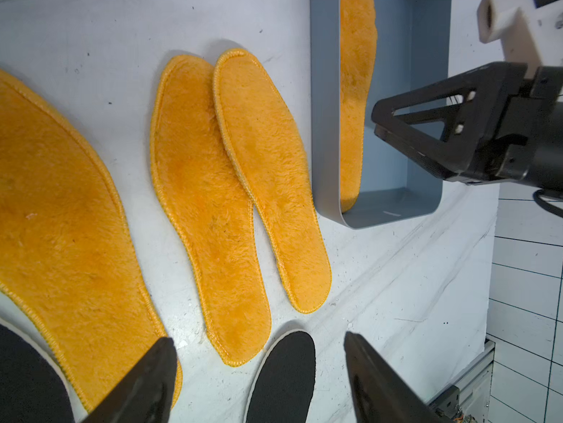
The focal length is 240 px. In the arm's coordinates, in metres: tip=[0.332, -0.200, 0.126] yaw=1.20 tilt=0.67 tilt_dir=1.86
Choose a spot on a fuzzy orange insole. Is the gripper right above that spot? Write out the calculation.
Fuzzy orange insole: at (12, 180)
Going straight down, the gripper lands at: (176, 266)
Gap right in the picture ≈ -0.089 m
Gap up in the picture ≈ 0.061 m
Picture right, in the arm's axes = (cos(yaw), sin(yaw)) = (cos(1.20), sin(1.20)) = (0.362, 0.932)
Picture up, in the arm's axes = (-sin(yaw), cos(yaw)) = (-0.932, 0.362)
Move = gap right × picture right + gap up × picture up = -0.089 × (0.362, 0.932) + 0.061 × (-0.932, 0.362) = (-0.089, -0.061) m
New position = tip + move = (0.332, -0.200) + (-0.089, -0.061) = (0.243, -0.261) m
Distance to move = √((-0.089)² + (-0.061)²) = 0.108 m
Lined up (within 0.02 m)? 0.108 ≥ 0.02, so no
